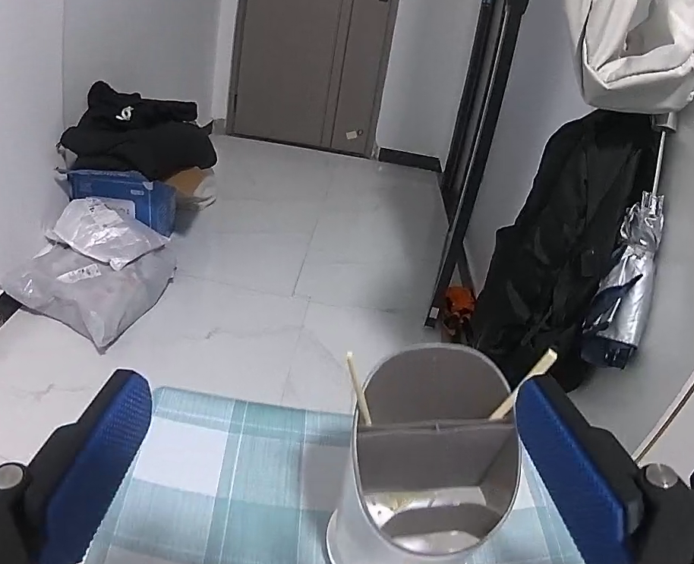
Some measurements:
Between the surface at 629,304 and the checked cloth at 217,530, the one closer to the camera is the checked cloth at 217,530.
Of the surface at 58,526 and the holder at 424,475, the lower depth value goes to the surface at 58,526.
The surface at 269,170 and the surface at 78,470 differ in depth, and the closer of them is the surface at 78,470.
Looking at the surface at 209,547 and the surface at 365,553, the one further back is the surface at 209,547.
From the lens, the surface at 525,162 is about 110.2cm away.
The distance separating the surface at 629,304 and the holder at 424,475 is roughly 37.7cm.
